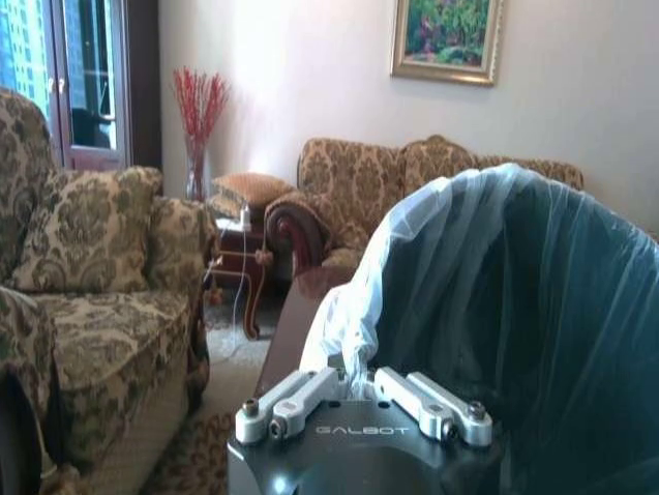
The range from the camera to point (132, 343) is 3.0 feet.
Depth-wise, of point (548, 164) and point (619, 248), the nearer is point (619, 248).
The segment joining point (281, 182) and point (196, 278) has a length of 4.0 feet.
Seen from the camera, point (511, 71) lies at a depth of 8.4 feet.
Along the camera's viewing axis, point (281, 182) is 7.9 feet out.
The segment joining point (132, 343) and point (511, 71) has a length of 9.2 feet.
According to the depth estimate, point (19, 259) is 3.8 feet from the camera.
